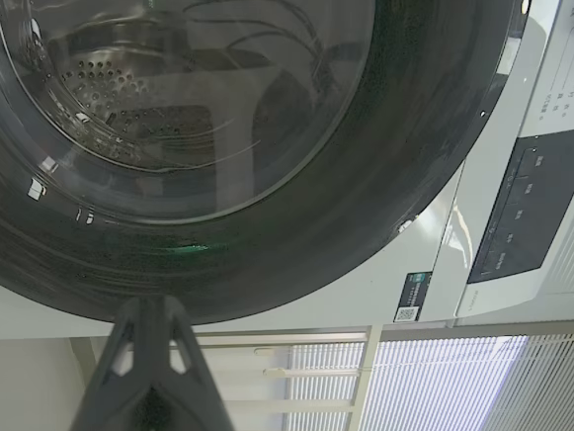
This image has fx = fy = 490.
1. Give me the range from the camera to point (234,128). No need to be exact. Don't use digits.
forty-one centimetres
2. Give me the range from the camera to point (139,205). No need to be exact. Don't use digits.
forty-two centimetres
3. Give me the range from the camera to point (21,252). No need to be exact. Don't use digits.
thirty-six centimetres
4. Give me the range from the camera to point (156,163). No need to be exact. Don't use digits.
forty-one centimetres
5. Give me the range from the camera to point (164,3). No need to be exact. Don't use digits.
thirty-six centimetres
